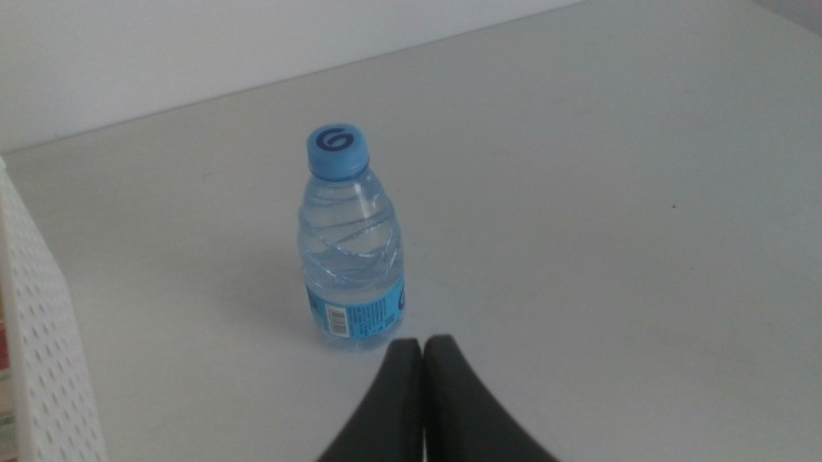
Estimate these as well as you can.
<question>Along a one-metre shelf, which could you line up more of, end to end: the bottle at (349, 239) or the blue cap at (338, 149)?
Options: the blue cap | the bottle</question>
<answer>the blue cap</answer>
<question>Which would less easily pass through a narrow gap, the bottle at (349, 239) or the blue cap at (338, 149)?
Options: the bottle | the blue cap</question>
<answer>the bottle</answer>
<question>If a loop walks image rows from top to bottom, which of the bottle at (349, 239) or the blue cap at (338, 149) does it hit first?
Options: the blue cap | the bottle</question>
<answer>the blue cap</answer>
